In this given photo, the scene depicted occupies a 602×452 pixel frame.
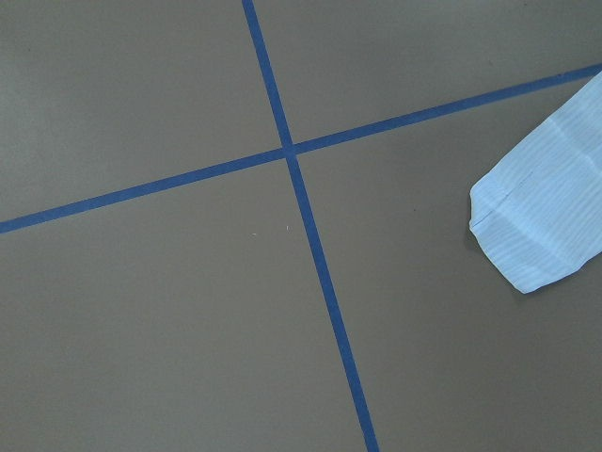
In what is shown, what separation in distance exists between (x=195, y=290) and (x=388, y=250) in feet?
0.571

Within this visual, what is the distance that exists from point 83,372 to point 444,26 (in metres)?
0.453

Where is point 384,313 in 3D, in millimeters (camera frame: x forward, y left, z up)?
(385, -73, -74)

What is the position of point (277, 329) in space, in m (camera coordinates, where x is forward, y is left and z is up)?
(0.382, 0.021, -0.088)

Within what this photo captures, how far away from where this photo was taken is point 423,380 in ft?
1.244

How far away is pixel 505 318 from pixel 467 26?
0.274 m

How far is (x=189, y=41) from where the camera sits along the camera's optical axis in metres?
0.409

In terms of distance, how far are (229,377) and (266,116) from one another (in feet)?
0.769

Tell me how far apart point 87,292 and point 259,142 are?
0.657ft

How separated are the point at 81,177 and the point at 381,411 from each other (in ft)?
1.100

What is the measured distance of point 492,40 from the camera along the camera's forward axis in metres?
0.415

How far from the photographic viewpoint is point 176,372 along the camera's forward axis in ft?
1.234

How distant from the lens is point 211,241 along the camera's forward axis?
38.9 centimetres

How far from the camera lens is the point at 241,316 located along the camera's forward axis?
0.382 metres

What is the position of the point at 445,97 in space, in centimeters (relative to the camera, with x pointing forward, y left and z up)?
(40.8, -13.4, 12.2)

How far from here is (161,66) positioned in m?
0.406

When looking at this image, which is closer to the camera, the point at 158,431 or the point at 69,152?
the point at 158,431

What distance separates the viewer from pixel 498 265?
38.9 cm

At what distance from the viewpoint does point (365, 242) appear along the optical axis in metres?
0.391

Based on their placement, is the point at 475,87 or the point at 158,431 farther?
the point at 475,87
